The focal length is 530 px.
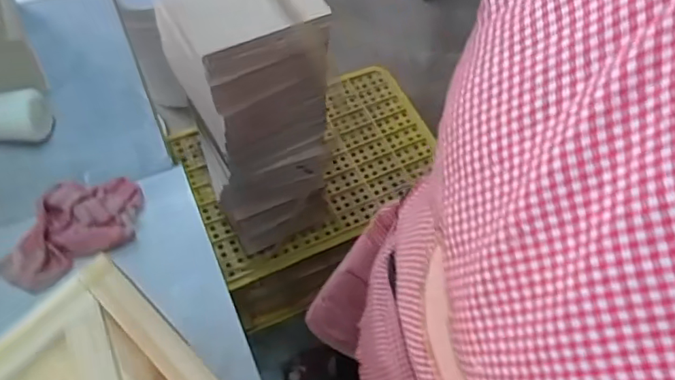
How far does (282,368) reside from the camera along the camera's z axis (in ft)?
4.122

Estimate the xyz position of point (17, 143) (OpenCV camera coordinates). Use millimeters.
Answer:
(-426, -61, 723)

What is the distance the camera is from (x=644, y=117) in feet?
0.495

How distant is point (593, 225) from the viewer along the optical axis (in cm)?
15.6

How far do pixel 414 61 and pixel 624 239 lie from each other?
5.828ft

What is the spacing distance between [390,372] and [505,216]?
0.283 m

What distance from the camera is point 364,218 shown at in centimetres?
114.1

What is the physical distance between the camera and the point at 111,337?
36.6 centimetres

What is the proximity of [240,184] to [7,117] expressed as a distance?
32.9 cm

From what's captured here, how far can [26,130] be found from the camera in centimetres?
71.3

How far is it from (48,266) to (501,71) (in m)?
0.611

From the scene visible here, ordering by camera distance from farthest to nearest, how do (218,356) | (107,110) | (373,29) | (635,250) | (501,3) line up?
(373,29)
(107,110)
(218,356)
(501,3)
(635,250)

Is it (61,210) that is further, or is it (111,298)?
(61,210)

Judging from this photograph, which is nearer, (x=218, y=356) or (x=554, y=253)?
(x=554, y=253)

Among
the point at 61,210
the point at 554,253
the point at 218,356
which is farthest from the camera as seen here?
the point at 61,210

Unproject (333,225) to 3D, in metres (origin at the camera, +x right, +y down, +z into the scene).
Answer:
(-0.009, 0.075, 1.127)

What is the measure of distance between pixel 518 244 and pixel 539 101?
4.8 cm

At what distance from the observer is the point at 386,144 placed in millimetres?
1242

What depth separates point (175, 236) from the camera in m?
0.676

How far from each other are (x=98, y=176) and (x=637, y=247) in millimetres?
702

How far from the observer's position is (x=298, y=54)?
703 mm

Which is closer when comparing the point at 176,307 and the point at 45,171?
the point at 176,307

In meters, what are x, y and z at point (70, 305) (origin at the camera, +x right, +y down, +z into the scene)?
(-0.184, 0.080, 0.369)
